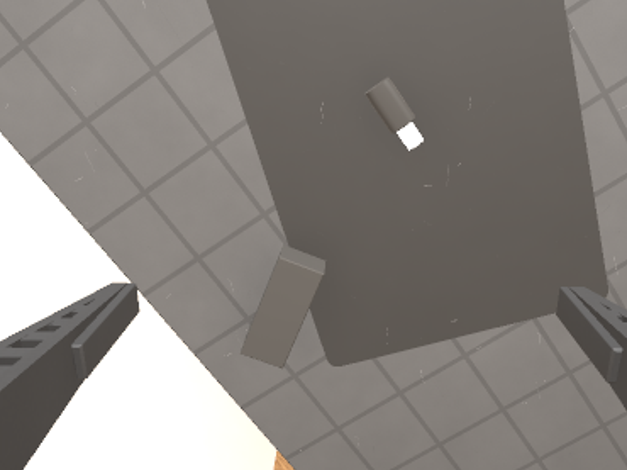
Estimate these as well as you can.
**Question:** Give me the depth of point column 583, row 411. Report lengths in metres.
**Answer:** 0.40 metres.

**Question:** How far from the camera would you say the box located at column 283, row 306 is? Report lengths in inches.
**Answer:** 14 inches.

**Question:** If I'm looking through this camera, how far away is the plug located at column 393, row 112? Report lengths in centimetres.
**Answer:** 32 centimetres.

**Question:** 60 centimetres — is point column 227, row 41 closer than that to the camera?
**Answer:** Yep.

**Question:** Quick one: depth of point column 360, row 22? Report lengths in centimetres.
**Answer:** 31 centimetres.

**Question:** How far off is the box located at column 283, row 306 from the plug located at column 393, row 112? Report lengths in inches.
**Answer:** 6 inches.

